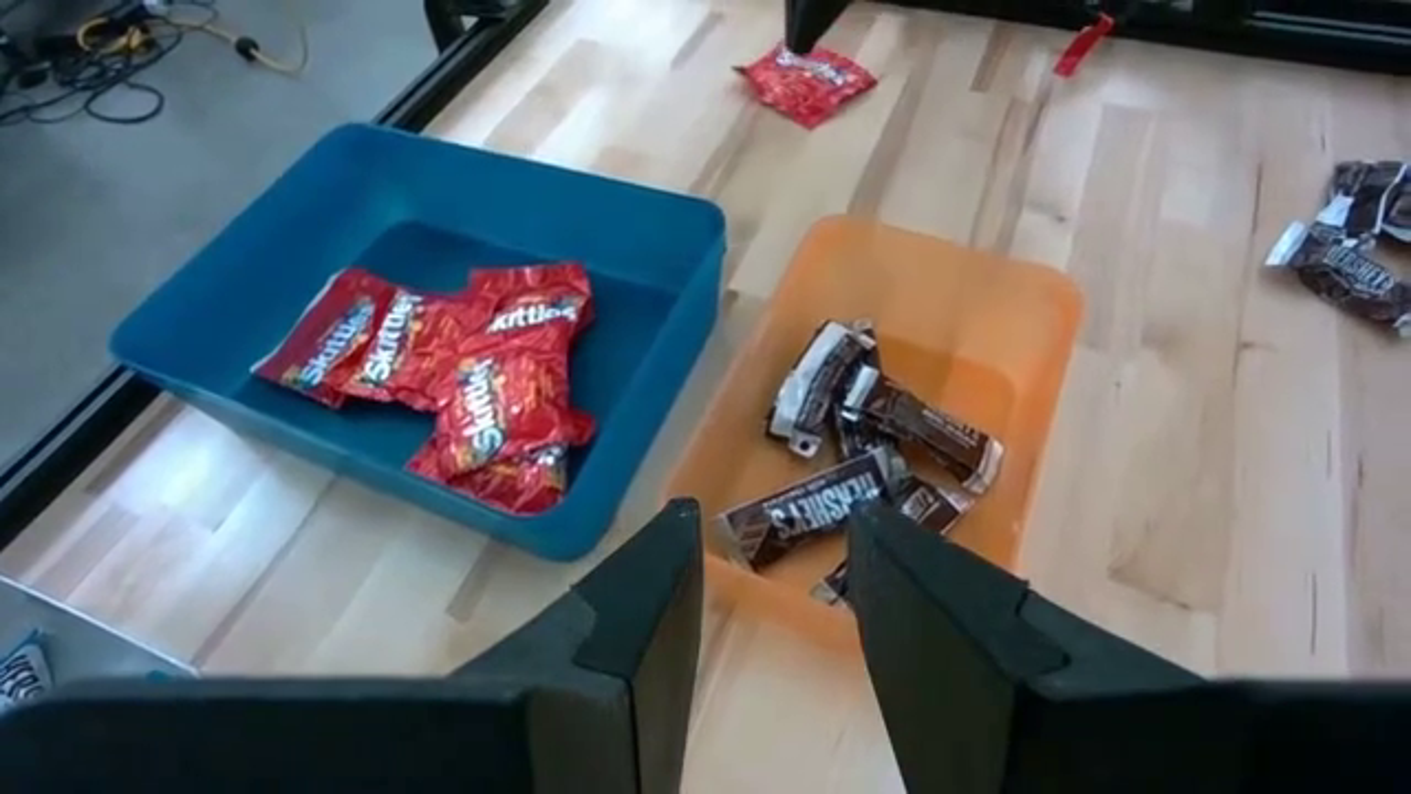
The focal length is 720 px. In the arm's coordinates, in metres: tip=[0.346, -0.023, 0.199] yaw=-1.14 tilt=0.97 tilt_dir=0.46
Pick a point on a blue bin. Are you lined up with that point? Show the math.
Blue bin: pixel (263, 232)
Spot straight below the gripper: (760, 762)
Gap right in the image: about -0.266 m
Gap up in the image: about 0.258 m
Image right, in the arm's axes = (cos(yaw), sin(yaw)) = (cos(-1.14), sin(-1.14)) = (0.418, -0.909)
Image up, in the arm's axes = (-sin(yaw), cos(yaw)) = (0.909, 0.418)
Move = gap right * image right + gap up * image up = -0.266 * (0.418, -0.909) + 0.258 * (0.909, 0.418) = (0.123, 0.350) m
New position = tip + move = (0.346, -0.023) + (0.123, 0.350) = (0.469, 0.327) m
Distance to move = sqrt(0.123^2 + 0.350^2) = 0.371 m
Lined up (within 0.02 m)? 0.371 >= 0.02, so no
